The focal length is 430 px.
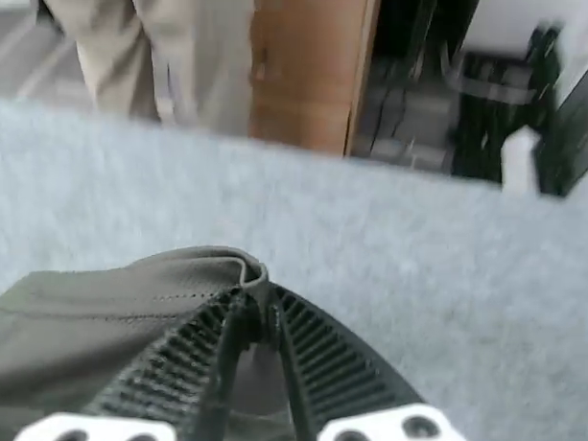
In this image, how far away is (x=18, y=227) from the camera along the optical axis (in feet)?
1.46

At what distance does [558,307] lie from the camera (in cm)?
35.9

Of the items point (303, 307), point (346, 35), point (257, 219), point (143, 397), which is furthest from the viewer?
point (346, 35)

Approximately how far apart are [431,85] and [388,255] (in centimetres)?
106.7

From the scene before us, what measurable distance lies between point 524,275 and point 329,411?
34.7cm

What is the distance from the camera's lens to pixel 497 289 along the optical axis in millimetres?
372

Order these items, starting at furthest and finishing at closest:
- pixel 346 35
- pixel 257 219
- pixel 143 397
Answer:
pixel 346 35, pixel 257 219, pixel 143 397

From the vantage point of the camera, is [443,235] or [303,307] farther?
[443,235]

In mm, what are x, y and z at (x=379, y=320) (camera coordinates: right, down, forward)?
(71, 83, 365)

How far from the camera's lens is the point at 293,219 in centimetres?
42.5

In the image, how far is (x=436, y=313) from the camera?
1.194 ft

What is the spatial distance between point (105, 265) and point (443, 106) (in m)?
1.11

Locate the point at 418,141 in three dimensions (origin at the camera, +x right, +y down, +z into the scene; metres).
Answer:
(0.343, -0.218, 1.209)

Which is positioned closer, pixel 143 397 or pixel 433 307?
pixel 143 397

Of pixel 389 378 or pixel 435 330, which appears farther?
pixel 435 330

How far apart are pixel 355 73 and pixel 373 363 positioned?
822mm

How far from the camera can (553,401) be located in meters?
0.32

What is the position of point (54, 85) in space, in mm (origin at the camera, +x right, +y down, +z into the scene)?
(-804, -452, 1447)

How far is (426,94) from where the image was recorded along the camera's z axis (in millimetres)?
1298

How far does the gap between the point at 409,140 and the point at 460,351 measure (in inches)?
37.22

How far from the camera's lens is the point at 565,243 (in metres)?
0.39

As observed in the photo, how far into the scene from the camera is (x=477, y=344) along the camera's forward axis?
1.143 ft

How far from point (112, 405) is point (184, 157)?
41.9 cm
